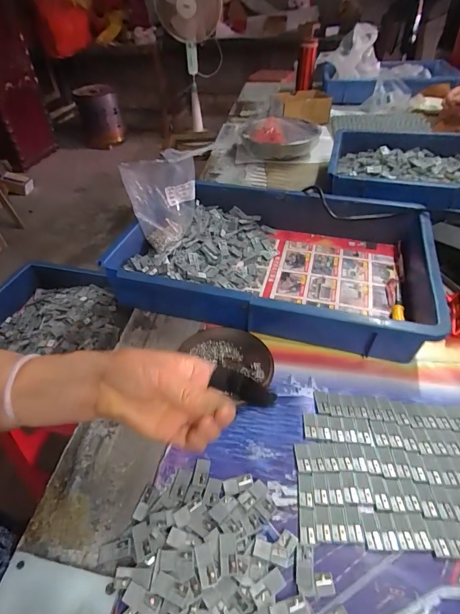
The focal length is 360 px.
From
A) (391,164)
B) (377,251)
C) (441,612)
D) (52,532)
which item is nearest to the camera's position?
(441,612)

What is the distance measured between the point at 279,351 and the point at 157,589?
27.2 centimetres

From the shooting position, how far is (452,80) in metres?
1.214

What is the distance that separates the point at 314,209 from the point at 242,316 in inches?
10.96

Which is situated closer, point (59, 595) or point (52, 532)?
point (59, 595)

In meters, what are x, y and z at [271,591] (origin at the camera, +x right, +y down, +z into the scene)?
(0.031, 0.217, 0.274)

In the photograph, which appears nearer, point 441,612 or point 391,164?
point 441,612

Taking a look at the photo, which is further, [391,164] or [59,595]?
[391,164]

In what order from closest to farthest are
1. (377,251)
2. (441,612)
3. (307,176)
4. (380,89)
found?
1. (441,612)
2. (377,251)
3. (307,176)
4. (380,89)

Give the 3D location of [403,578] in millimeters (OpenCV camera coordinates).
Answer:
(138, 215, 287)

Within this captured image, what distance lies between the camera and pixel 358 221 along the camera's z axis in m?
0.605

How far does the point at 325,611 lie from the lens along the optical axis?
0.271 m

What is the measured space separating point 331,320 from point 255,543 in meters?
0.230

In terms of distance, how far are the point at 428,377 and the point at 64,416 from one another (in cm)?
39.6

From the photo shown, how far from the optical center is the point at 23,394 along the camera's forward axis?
30.8 centimetres

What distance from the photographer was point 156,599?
0.266 meters

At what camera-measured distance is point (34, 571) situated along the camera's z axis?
0.284m

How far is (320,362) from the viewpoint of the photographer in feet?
1.456

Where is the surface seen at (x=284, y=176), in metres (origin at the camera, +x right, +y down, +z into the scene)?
(0.131, -0.315, 0.864)

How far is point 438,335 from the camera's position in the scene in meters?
0.383

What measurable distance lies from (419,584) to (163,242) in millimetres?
495

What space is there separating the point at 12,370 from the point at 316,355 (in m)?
0.334

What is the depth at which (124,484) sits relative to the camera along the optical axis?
34.1 cm
